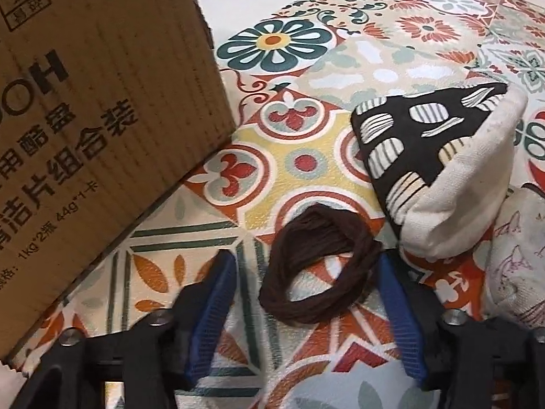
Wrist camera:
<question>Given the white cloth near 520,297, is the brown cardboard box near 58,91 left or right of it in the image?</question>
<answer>Left.</answer>
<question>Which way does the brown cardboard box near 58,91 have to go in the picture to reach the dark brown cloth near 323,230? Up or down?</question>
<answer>Down.</answer>
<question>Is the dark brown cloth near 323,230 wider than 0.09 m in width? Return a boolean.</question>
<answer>False</answer>
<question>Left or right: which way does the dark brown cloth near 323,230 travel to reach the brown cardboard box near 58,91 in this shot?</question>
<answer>Left.</answer>
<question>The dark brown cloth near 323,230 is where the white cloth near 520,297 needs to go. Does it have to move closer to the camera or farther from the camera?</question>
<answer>Farther.</answer>
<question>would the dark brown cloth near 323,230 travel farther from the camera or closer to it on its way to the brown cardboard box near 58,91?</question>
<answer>Closer.</answer>
